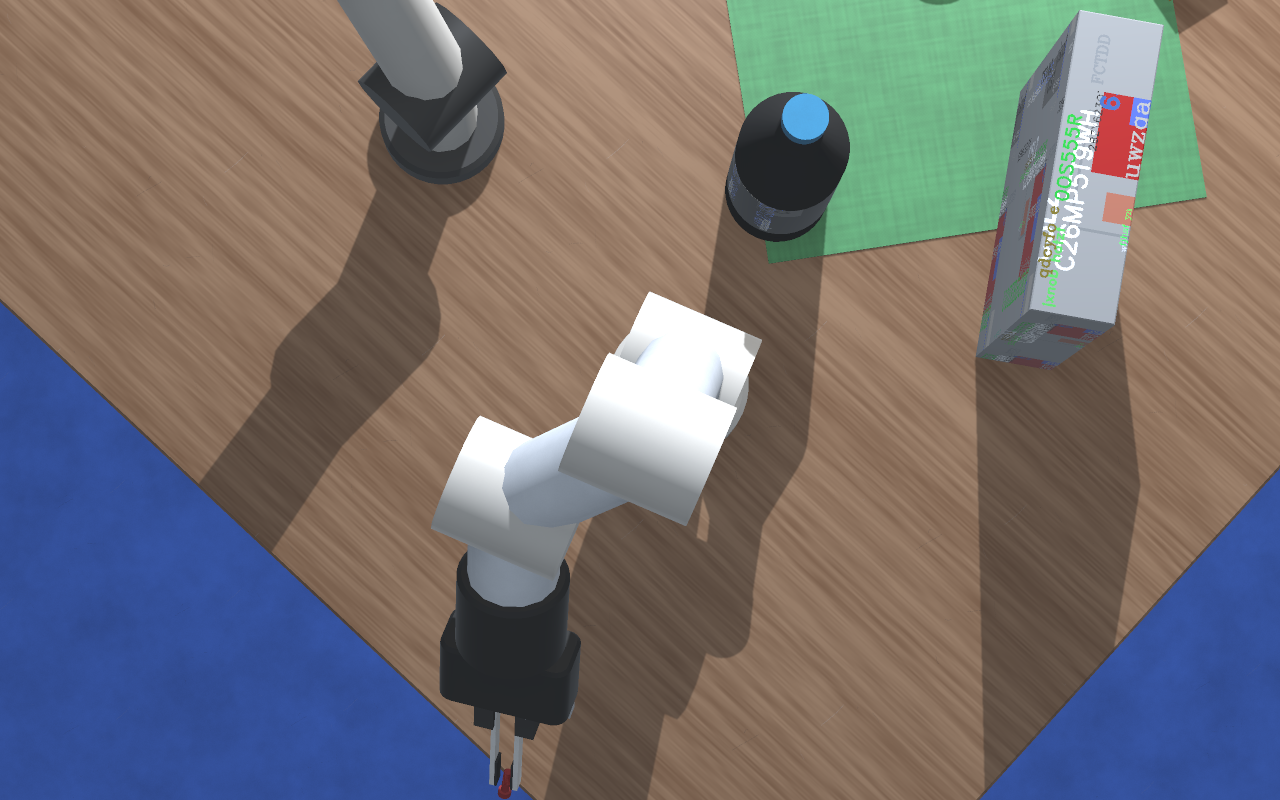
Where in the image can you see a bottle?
(786, 166)

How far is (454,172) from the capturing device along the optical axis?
7.739ft

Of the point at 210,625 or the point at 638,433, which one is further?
the point at 210,625

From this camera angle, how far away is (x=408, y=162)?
2.358m

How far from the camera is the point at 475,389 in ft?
7.803

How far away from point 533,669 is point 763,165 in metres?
0.369

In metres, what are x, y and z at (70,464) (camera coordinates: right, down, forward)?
(-0.556, 0.063, 3.200)

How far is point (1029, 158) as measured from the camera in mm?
2261

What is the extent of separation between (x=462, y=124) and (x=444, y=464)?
254 millimetres

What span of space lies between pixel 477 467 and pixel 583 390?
0.360 m

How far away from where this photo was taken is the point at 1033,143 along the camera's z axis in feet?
7.392

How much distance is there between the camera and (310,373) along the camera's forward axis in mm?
2377

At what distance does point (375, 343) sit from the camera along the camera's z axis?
238.0 cm

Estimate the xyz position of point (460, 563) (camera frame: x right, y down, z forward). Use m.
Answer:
(-0.116, 0.106, 2.119)

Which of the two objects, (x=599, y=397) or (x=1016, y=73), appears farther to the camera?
(x=1016, y=73)

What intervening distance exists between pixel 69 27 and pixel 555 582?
60.9cm

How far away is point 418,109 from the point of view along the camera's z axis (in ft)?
7.161

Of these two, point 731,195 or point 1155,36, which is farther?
point 731,195
